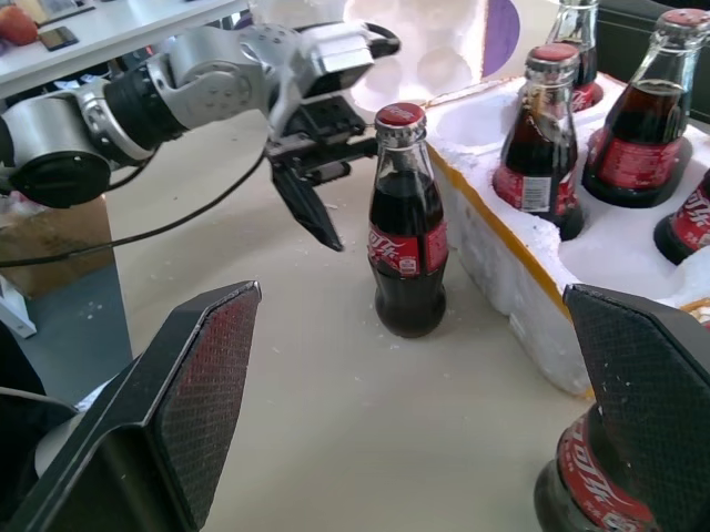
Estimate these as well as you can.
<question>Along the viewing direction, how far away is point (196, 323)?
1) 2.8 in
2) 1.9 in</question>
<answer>1</answer>
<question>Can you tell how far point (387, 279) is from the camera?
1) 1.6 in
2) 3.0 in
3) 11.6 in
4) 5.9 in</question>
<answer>3</answer>
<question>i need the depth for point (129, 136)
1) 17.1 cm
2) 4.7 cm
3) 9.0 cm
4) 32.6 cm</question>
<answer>4</answer>
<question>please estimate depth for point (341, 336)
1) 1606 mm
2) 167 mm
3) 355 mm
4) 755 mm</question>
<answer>3</answer>
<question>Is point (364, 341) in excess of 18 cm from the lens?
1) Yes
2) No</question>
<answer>1</answer>
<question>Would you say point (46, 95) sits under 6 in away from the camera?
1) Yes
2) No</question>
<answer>2</answer>
